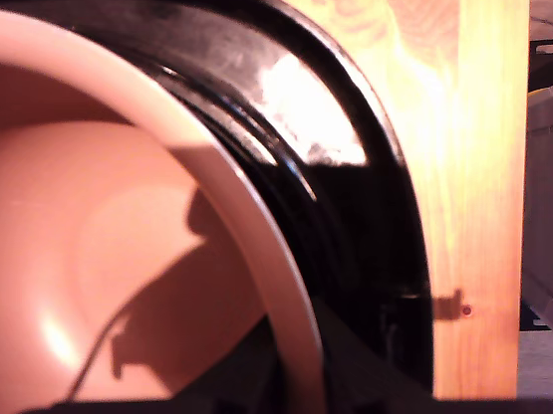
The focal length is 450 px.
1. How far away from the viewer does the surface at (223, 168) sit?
3.6 inches
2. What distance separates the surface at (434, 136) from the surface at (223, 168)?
7.5 inches
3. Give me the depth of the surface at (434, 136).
9.9 inches
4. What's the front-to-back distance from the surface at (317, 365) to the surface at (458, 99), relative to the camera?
6.0 inches
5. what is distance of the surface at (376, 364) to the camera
3.6 inches
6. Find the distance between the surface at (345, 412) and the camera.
3.2 inches
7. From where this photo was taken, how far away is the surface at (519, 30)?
9.6 inches
